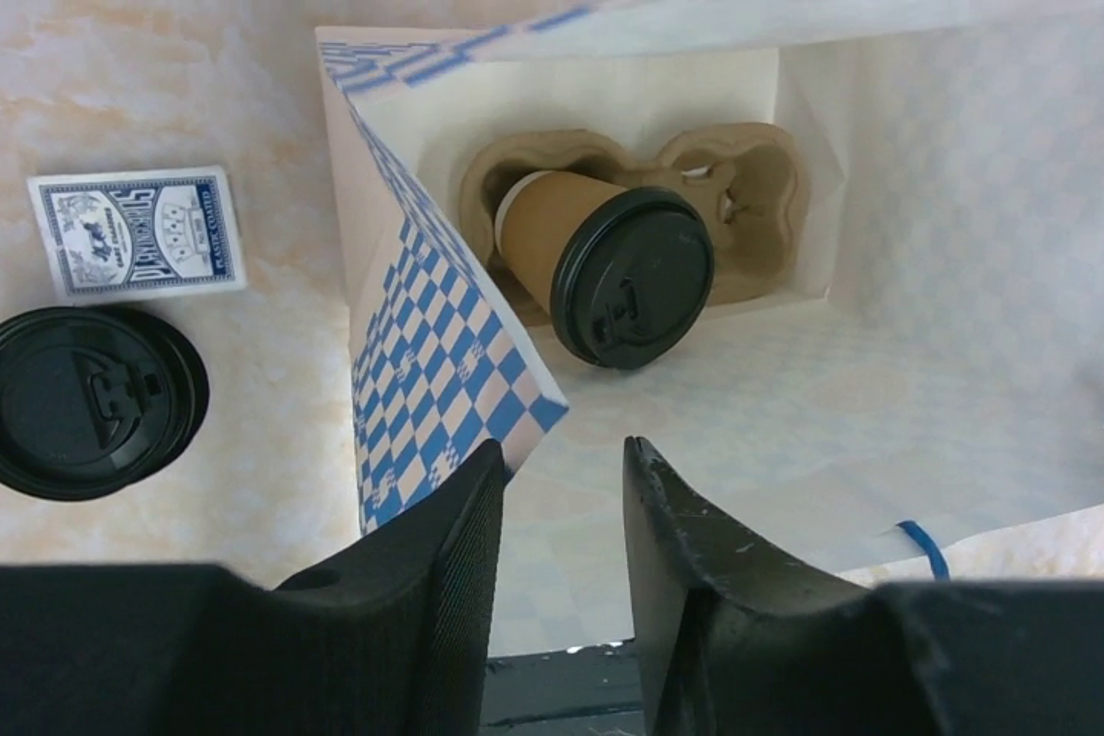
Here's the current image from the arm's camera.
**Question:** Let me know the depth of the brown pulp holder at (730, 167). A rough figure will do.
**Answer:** Around 391mm.

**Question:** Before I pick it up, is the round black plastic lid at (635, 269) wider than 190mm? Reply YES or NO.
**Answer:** NO.

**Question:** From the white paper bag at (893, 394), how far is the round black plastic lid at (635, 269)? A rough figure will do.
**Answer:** Around 138mm.

